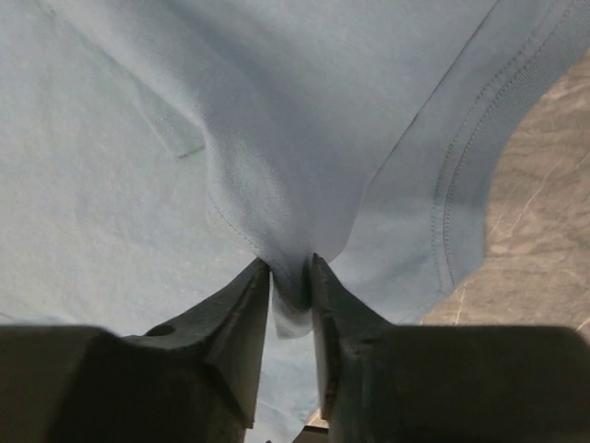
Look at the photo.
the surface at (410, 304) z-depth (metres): 0.238
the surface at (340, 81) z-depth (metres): 0.182
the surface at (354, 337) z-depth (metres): 0.070
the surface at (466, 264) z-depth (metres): 0.220
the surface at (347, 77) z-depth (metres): 0.180
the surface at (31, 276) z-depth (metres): 0.269
